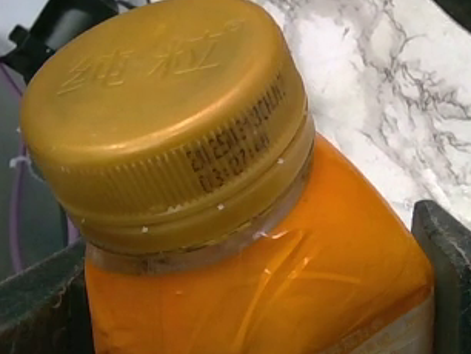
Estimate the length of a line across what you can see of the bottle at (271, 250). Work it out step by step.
Real size ≈ 5.1 cm
Endpoints: (91, 310), (392, 210)
Size in pixels = √((392 - 91)² + (310 - 210)²) = 317 px
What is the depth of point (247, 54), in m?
0.080
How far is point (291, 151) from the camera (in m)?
0.086
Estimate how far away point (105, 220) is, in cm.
7.7
